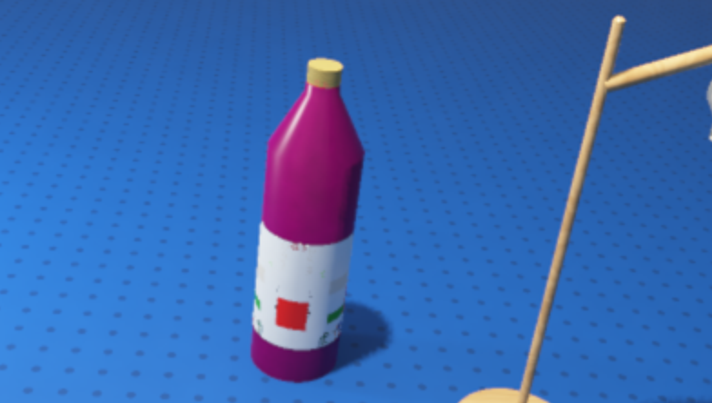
How far from the camera would you say point (x=487, y=320) is, in centimetres? Roughly is fine. Just the number.
=> 101
distance point (x=211, y=340) and the bottle at (x=307, y=231)
In centimetres, please. Roughly is fine. Just the number.
=> 20
How far off is the bottle at (x=307, y=231) from whoever took this picture, in centimetres? Roughly is fine. Just the number.
=> 80
Camera distance of point (x=634, y=44), in centimetres? Roughly is fine. Just the number.
=> 210
From the camera, how far is point (x=469, y=309), in centimetres? Roughly is fine. Just the number.
=> 103
How far off is point (x=267, y=373) from whoever took this picture, in centimetres? Roughly is fine. Just the number.
=> 88
